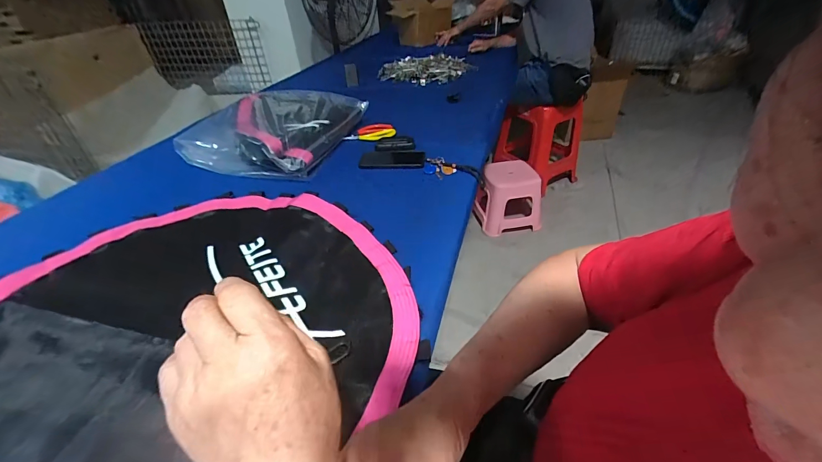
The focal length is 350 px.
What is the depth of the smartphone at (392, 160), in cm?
93.0
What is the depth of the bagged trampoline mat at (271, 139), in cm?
100.7
